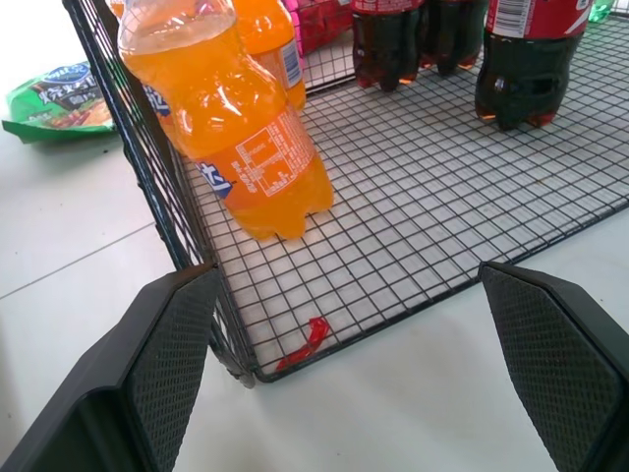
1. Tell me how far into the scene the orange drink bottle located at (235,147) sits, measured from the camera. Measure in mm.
191 mm
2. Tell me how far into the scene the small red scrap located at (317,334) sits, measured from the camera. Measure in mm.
187 mm
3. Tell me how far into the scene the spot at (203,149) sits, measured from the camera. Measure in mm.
195 mm
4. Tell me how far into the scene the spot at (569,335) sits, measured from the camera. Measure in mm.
68 mm
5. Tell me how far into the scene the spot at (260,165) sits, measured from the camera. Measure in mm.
198 mm
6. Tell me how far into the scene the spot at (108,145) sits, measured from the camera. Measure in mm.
358 mm
